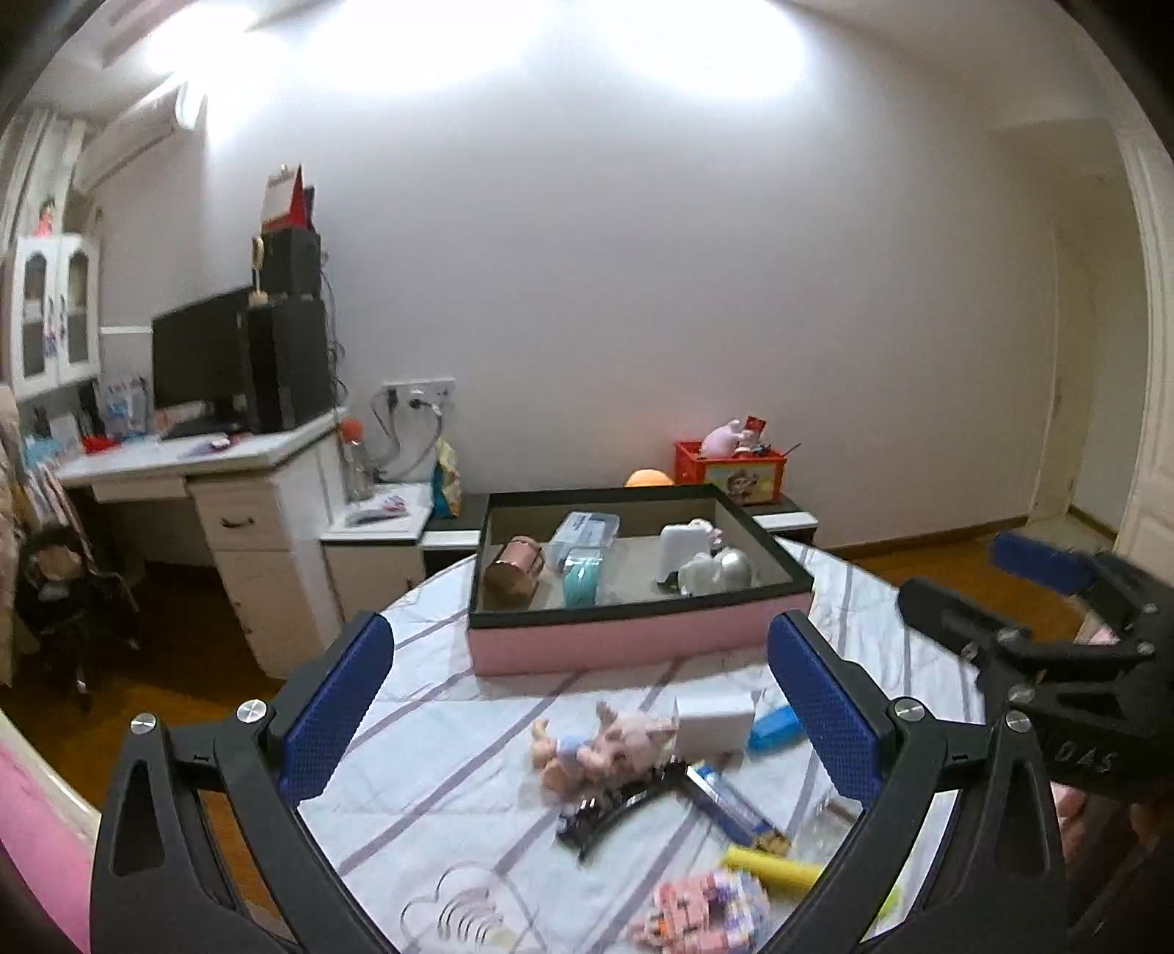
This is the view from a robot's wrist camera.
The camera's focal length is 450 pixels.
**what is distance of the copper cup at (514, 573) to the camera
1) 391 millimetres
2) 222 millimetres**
1

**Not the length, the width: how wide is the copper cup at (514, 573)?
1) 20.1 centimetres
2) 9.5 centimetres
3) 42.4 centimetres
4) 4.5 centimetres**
4

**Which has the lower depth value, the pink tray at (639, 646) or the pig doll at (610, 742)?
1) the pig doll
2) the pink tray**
1

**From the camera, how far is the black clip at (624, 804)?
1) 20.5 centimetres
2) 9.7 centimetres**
1

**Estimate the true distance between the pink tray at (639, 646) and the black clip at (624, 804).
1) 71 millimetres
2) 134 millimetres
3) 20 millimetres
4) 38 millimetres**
2

